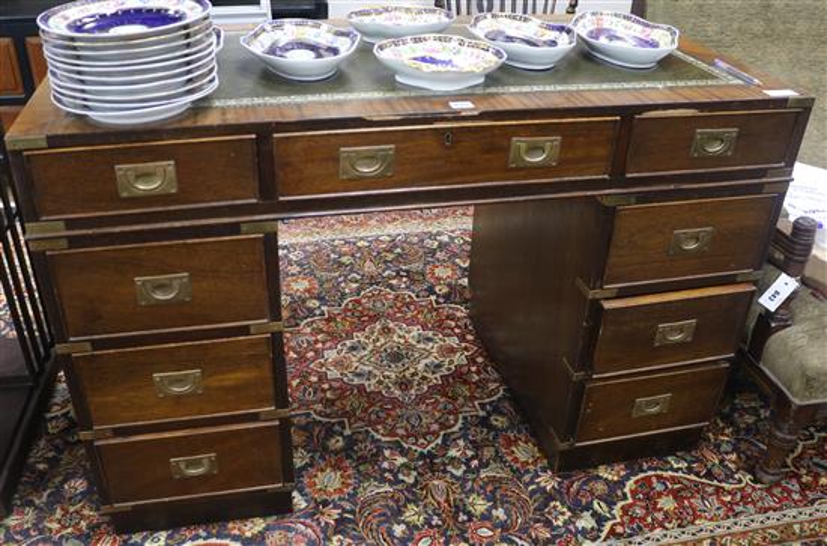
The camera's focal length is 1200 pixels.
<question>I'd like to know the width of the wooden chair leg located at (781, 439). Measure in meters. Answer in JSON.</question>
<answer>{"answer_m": 0.05}</answer>
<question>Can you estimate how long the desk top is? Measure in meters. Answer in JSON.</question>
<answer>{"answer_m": 1.20}</answer>
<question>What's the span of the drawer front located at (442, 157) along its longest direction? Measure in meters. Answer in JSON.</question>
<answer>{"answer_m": 0.50}</answer>
